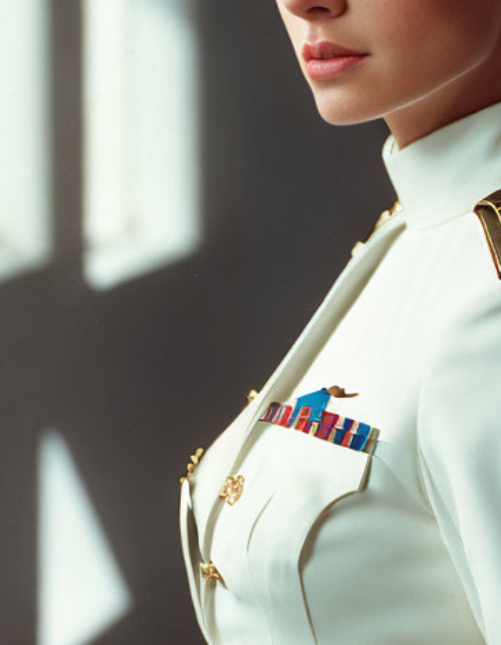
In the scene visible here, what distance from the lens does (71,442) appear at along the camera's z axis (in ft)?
5.28

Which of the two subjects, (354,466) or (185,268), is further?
(185,268)

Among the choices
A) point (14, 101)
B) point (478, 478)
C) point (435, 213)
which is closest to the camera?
point (478, 478)

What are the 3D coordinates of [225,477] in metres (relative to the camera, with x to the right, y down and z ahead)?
(-0.02, 0.12, 1.04)

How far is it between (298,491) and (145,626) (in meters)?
0.76

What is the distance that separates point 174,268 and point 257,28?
32cm

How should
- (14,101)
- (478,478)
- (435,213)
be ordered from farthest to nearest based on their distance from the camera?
1. (14,101)
2. (435,213)
3. (478,478)

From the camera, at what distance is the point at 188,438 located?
1621 mm

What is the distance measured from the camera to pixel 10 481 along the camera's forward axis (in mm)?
1608

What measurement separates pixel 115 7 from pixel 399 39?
2.36ft

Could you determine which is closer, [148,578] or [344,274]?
[344,274]

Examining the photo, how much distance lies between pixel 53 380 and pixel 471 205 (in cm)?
74

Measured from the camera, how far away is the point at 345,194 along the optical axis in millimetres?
1562

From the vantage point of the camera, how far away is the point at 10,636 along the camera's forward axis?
5.36 feet

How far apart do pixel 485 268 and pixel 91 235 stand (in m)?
0.78

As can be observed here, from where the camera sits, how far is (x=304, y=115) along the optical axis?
1584 mm

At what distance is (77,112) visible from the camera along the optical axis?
158 cm

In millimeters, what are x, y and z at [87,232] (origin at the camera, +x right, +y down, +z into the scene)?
(-204, -113, 1601)

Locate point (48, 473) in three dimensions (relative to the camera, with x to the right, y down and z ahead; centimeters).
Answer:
(-25, 19, 161)

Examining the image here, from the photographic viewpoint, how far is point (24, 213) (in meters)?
1.59

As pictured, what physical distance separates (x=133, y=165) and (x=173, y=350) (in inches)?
9.5

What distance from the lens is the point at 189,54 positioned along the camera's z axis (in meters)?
1.59

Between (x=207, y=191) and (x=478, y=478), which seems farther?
(x=207, y=191)
